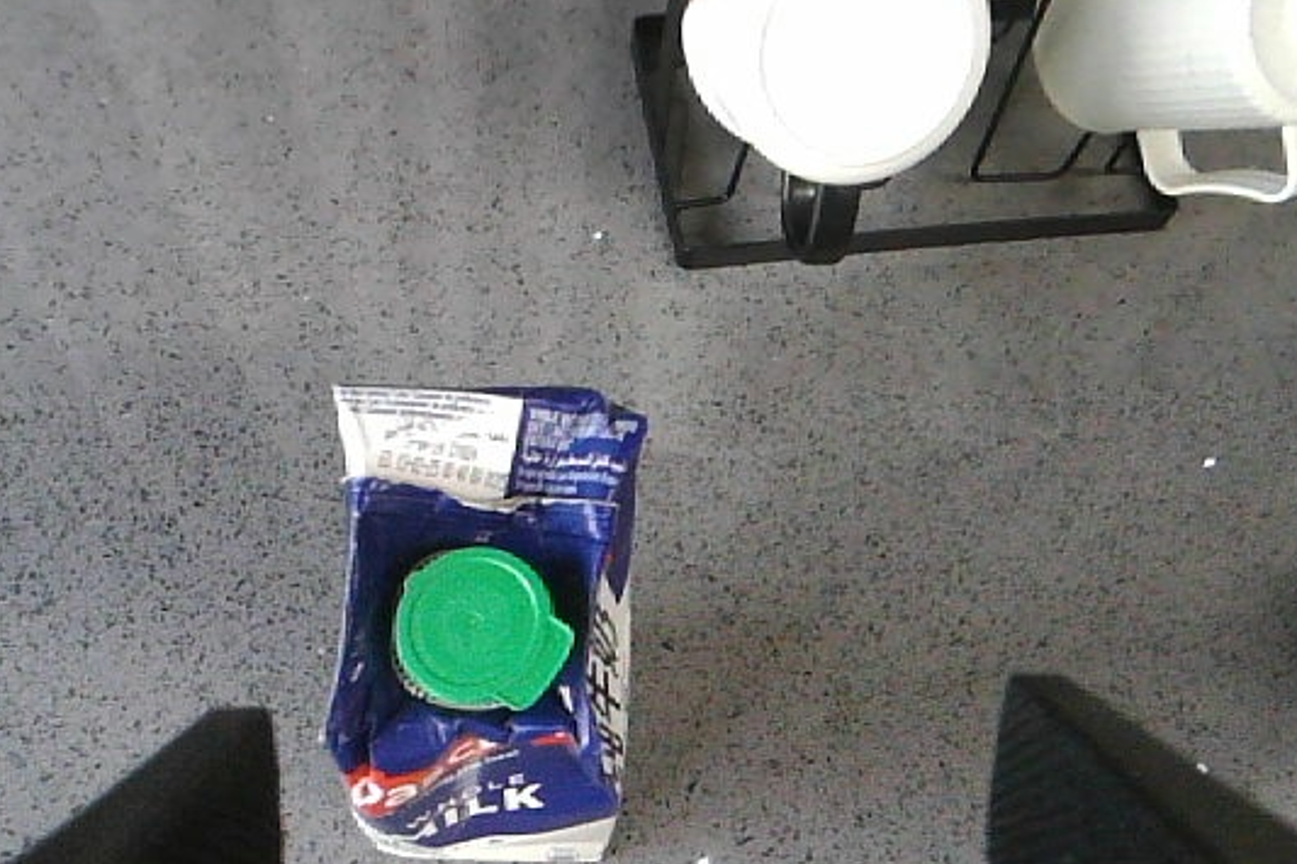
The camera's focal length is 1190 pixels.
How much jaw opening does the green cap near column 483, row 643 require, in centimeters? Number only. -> 3.5
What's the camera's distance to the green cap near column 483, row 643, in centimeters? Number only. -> 23.3
